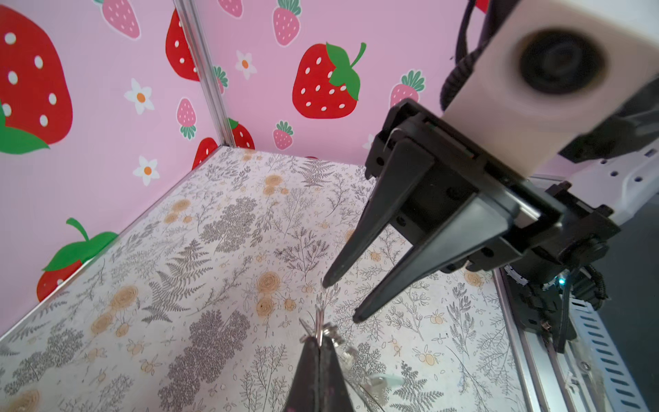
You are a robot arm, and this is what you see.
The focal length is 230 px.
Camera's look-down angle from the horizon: 42 deg
